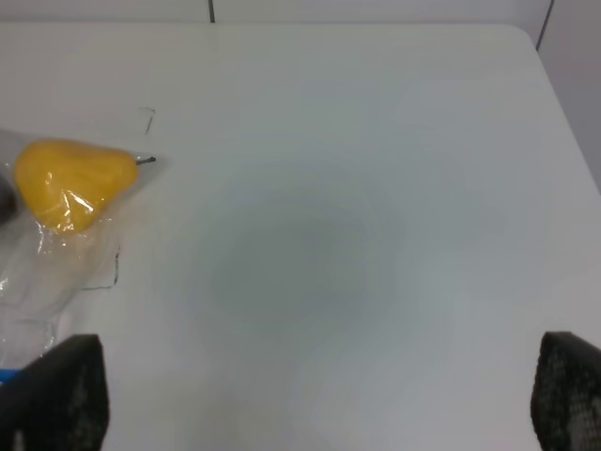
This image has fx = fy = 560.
* **fingertip-to-pear seen at <70, 181> distance:** 423 millimetres
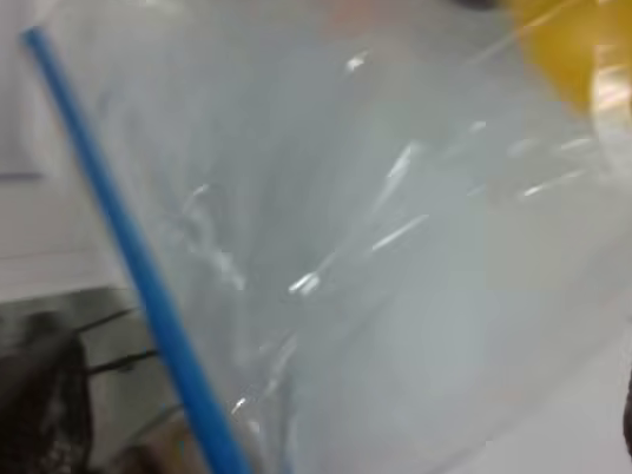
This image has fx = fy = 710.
* **fingertip-to-bag seen at <370, 209> distance:** 221 millimetres
